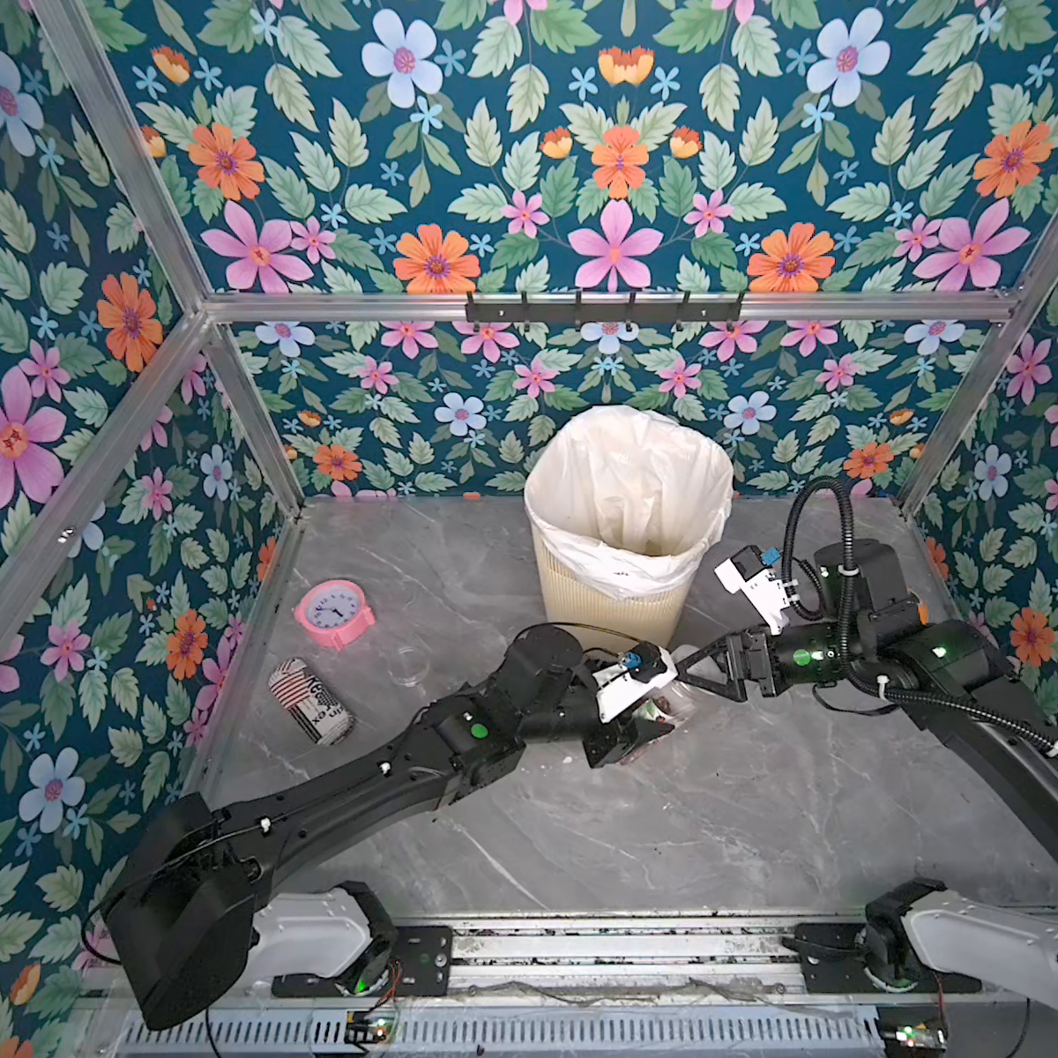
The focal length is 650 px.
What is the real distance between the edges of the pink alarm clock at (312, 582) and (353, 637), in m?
0.120
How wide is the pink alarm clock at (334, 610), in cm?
10.4
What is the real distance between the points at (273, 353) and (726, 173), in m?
0.716
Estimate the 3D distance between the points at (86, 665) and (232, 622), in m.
0.307
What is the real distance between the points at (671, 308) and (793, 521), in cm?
45.8
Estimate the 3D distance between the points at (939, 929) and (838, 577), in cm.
34.7
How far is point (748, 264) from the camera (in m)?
0.921
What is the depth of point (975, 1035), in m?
0.705
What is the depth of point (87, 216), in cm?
74.8
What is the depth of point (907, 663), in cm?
50.5
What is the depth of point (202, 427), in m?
0.990
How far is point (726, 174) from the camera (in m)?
0.822
